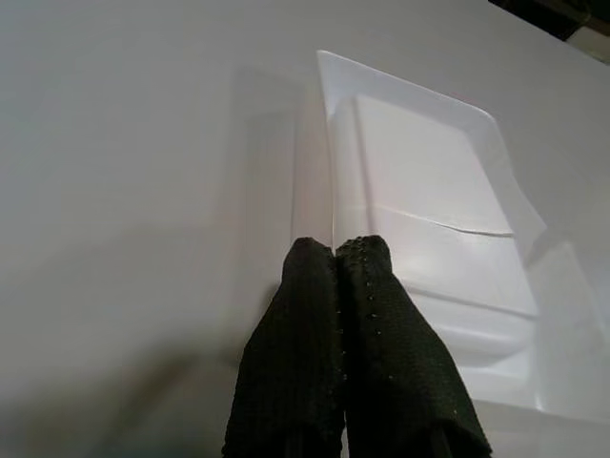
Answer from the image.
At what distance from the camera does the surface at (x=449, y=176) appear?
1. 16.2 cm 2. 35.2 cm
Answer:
1
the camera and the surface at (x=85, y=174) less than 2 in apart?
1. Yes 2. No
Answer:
2
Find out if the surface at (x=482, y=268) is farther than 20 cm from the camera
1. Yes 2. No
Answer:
2
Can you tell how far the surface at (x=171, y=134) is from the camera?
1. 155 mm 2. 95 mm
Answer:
1
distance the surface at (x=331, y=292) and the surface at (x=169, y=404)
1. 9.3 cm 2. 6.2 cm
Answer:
2
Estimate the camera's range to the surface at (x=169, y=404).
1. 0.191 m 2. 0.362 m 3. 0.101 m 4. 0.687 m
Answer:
3
